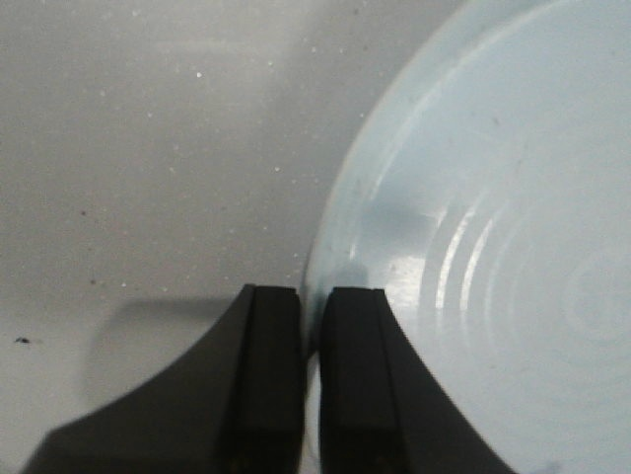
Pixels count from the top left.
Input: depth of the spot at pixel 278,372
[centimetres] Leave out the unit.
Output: 8.2
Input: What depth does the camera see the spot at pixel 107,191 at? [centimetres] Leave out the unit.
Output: 11.1
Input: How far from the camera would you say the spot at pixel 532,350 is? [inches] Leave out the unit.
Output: 5.3
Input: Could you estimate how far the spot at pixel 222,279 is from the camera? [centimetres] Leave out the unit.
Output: 12.0
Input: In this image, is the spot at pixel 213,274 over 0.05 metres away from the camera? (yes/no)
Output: yes
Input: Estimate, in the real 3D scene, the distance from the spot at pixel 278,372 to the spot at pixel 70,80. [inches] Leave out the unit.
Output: 3.0
